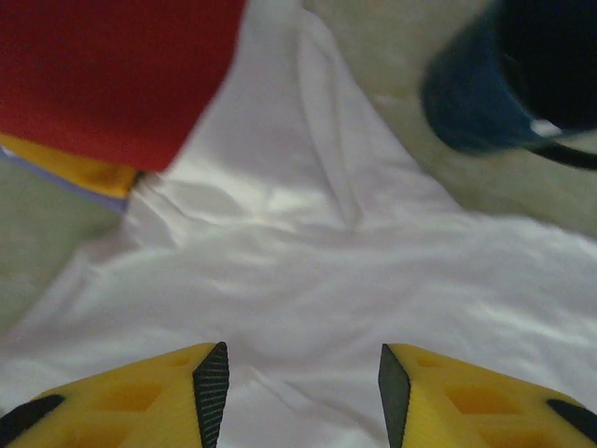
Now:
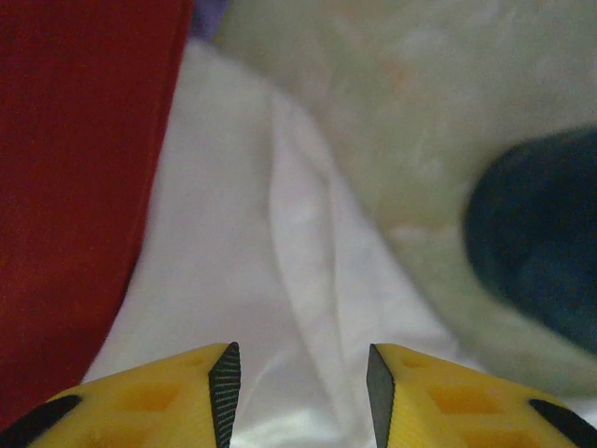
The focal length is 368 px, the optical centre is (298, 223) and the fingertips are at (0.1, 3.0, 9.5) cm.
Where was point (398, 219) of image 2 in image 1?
[378, 90]
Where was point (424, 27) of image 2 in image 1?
out of view
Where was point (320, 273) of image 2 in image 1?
[330, 118]
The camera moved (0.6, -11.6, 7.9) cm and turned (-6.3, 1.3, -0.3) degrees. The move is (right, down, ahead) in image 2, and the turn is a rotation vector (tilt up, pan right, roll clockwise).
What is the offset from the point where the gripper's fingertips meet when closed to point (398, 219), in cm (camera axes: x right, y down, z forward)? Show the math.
In image 1: (378, 90)
Lens distortion: small
Corrected for the turn = (378, 90) rotated by (6.3, -1.3, 0.3) degrees = (374, 43)
Disparity in y = 43 - 219 = -176 px
Pixels from centre = 43 - 223 = -180 px
Depth = (focal length * move down - pixels from centre * move ahead) / disparity = (368 * (-11.6) - (-180) * 7.9) / (-176) = (-4268.8 - (-1422)) / (-176) = -2846.8 / (-176) = 16.2 cm
Right of the camera = (x - centre x) * depth / focal length = (398 - 298) * 16.2 / 368 = 4.4 cm
Down from the camera = (y - centre y) * depth / focal length = (219 - 223) * 16.2 / 368 = -0.2 cm
From the fingertips = (right, down, depth) - fingertips = (4.4, -0.2, 16.2) - (0.1, 3.0, 9.5) = (4.3, -3.2, 6.7) cm
Between the fingers? no
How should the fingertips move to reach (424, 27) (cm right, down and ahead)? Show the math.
In image 1: out of view, so can't triangulate
Estimated depth: about 15.2 cm
Right of the camera = (x - centre x) * depth / focal length = (424 - 298) * 15.2 / 368 = 5.2 cm
Down from the camera = (y - centre y) * depth / focal length = (27 - 223) * 15.2 / 368 = -8.1 cm
From the fingertips = (right, down, depth) - fingertips = (5.2, -8.1, 15.2) - (0.1, 3.0, 9.5) = (5.1, -11.1, 5.7) cm
Between the fingers? no
